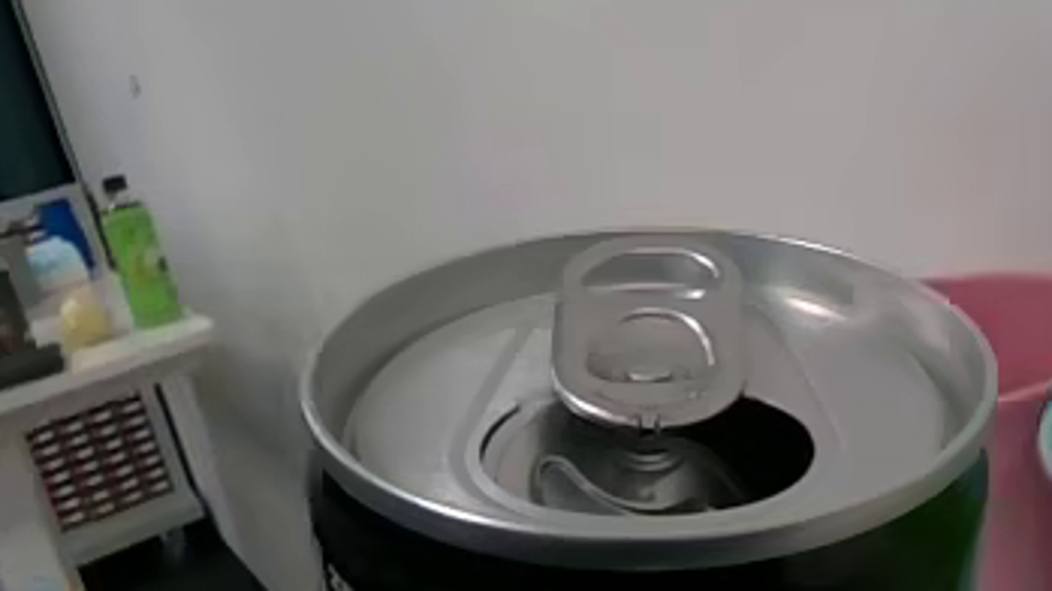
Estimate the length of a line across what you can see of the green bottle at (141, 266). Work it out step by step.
Real size ≈ 20.7 cm
Endpoints: (111, 175), (160, 324)
Size in the image = √((160 − 111)² + (324 − 175)²) = 157 px
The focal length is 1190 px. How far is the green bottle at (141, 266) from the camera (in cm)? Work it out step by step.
Distance = focal length × real size ÷ size in the image = 1190 × 20.7 ÷ 157 = 156.9 cm
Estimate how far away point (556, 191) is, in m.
0.898
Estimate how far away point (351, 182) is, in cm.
132.0
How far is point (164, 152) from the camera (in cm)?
214.8
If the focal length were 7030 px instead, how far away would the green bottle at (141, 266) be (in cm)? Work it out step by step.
Distance = focal length × real size ÷ size in the image = 7030 × 20.7 ÷ 157 = 926.9 cm
